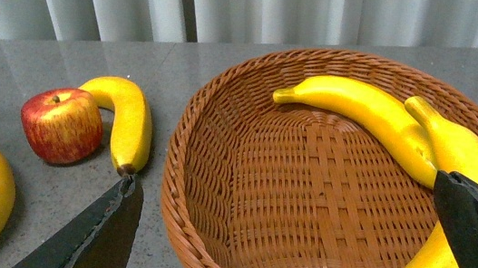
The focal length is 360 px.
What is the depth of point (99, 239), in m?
0.075
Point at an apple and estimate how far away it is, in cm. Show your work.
Location: (61, 119)
Endpoints: (53, 90), (72, 162)
Span in pixels = sqrt((72 - 53)^2 + (162 - 90)^2) = 74 px
Actual span: about 7.3 cm
Distance from the camera = focal length * actual span / span in pixels = 360 * 7.3 / 74 = 35.5 cm
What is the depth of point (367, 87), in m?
0.380
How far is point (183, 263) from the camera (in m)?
0.186
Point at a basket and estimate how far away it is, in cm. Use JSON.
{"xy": [293, 215], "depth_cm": 28.1}
